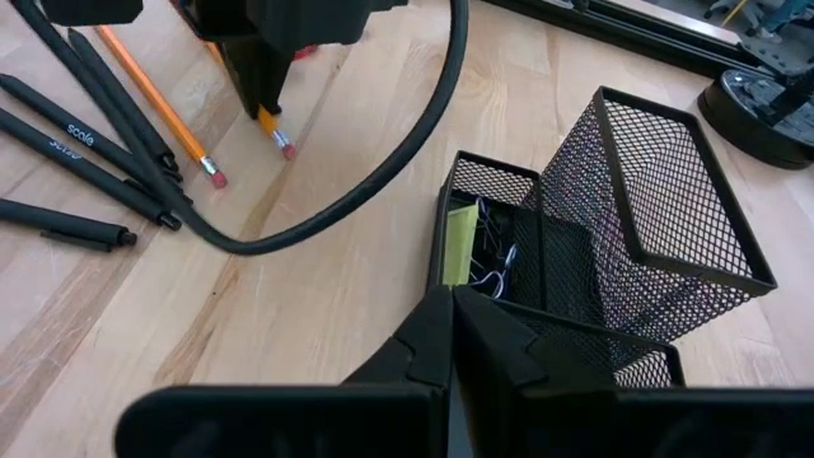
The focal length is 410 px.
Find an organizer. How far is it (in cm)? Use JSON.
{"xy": [642, 262], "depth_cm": 13.9}
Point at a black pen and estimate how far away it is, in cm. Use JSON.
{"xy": [140, 202], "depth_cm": 20.4}
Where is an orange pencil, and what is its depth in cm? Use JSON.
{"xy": [191, 144], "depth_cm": 23.6}
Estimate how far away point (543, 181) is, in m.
0.24
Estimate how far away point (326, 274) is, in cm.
21.4
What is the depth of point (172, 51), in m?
0.29
